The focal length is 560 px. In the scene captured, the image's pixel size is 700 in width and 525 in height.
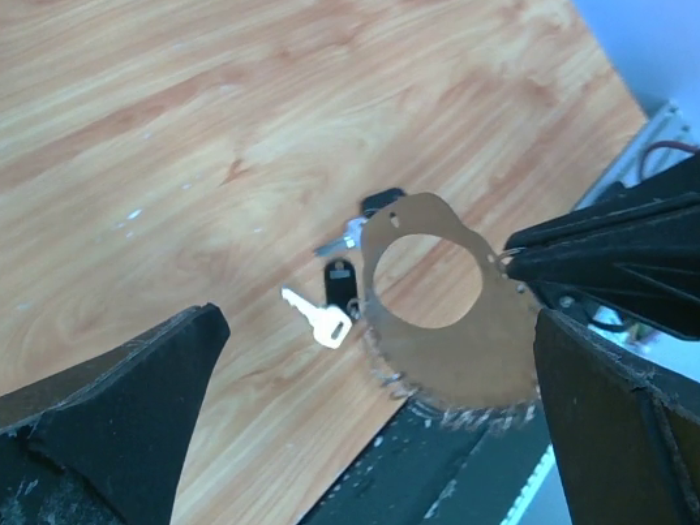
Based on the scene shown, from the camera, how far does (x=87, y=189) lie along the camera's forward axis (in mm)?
339

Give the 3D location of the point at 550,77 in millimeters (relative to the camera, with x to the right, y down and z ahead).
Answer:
(218, -201, 597)

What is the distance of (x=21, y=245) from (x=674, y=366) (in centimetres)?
58.7

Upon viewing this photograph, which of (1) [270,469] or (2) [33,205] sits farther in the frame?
(1) [270,469]

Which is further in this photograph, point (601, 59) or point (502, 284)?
point (601, 59)

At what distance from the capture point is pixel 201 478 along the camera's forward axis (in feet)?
1.082

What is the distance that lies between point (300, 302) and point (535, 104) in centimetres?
34.8

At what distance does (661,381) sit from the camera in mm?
93

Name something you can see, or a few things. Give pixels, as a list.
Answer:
- keyring (466,357)

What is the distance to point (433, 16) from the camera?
1.737 ft

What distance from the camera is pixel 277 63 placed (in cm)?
42.7

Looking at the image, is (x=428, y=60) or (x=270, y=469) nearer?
(x=270, y=469)

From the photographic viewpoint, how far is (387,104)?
472 mm

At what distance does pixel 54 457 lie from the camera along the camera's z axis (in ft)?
0.254

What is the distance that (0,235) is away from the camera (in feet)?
1.022

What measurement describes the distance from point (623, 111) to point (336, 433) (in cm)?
52.6

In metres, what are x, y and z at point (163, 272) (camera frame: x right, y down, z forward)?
(-0.113, 0.006, 0.349)

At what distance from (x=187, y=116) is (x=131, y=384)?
12.31 inches
